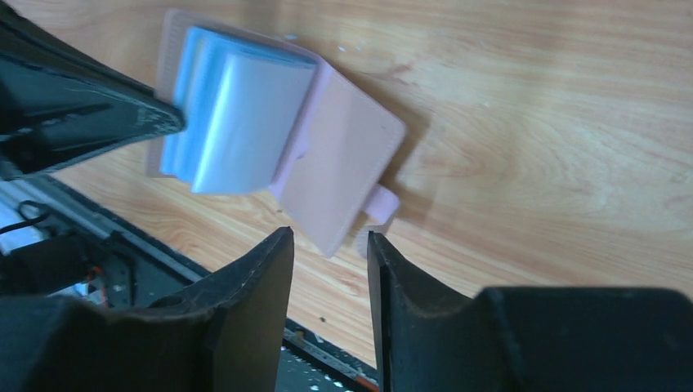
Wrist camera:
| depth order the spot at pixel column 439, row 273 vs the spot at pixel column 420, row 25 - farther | spot at pixel column 439, row 273 |
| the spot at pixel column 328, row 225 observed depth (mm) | 226 |
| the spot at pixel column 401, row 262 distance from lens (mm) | 103 |
